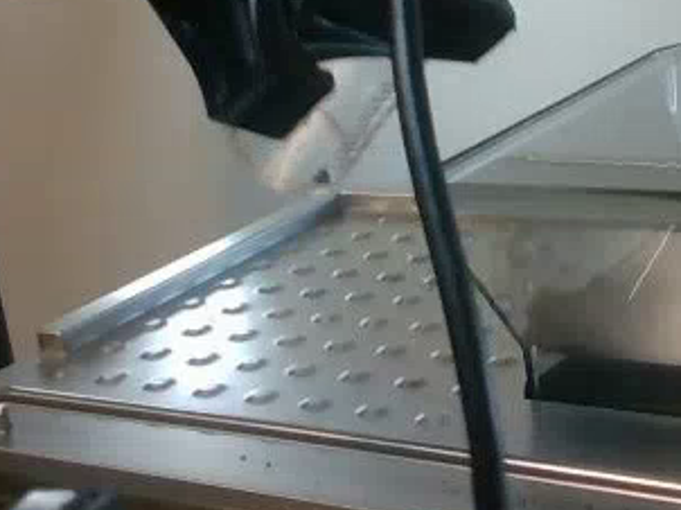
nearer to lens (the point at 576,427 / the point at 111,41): The point at 576,427
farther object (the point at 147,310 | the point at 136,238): The point at 136,238
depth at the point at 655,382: 0.313 m
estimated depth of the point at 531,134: 0.365 m
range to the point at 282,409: 0.351 m
